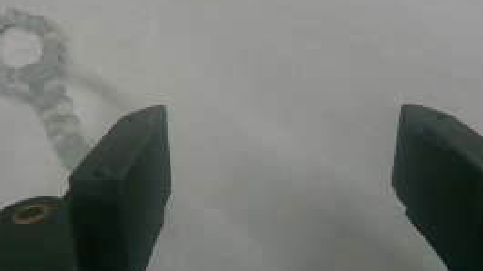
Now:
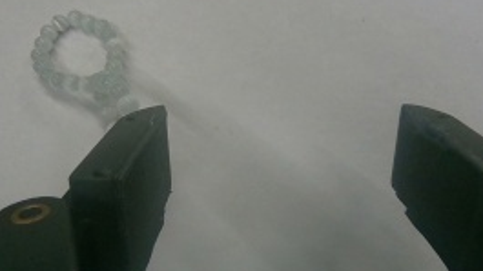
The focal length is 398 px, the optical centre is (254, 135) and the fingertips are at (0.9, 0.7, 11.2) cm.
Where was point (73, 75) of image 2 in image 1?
[9, 68]
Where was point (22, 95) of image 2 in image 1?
out of view
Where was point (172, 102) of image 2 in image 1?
[108, 91]
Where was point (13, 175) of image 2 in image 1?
out of view
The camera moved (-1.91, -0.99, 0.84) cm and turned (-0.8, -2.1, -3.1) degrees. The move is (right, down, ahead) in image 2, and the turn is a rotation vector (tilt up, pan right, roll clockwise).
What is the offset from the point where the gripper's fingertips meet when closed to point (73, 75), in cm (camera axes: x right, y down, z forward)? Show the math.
Match in image 1: (9, 68)
Lens distortion: small
Corrected for the turn = (9, 68) rotated by (0.8, 2.1, 3.1) degrees = (32, 51)
Parallax in x = 32 - 73 = -41 px
Pixels from centre = 32 - 254 = -222 px
Depth = (focal length · move right - pixels from centre · move ahead) / parallax = (398 · (-1.91) - (-222) · 0.84) / (-41) = (-760.18 - (-186.48)) / (-41) = -573.7 / (-41) = 14.0 cm
Right of the camera = (x - centre x) · depth / focal length = (73 - 254) · 14.0 / 398 = -6.4 cm
Down from the camera = (y - centre y) · depth / focal length = (75 - 135) · 14.0 / 398 = -2.1 cm
Offset = (right, down, depth) - fingertips = (-6.4, -2.1, 14.0) - (0.9, 0.7, 11.2) = (-7.3, -2.8, 2.8) cm
Between the fingers? no
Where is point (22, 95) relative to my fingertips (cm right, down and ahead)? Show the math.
Match in image 1: out of view, so can't triangulate
Estimated depth ≈ 14.0 cm
Right of the camera = (x - centre x) · depth / focal length = (22 - 254) · 14.0 / 398 = -8.2 cm
Down from the camera = (y - centre y) · depth / focal length = (95 - 135) · 14.0 / 398 = -1.4 cm
Offset = (right, down, depth) - fingertips = (-8.2, -1.4, 14.0) - (0.9, 0.7, 11.2) = (-9.1, -2.1, 2.8) cm
Between the fingers? no
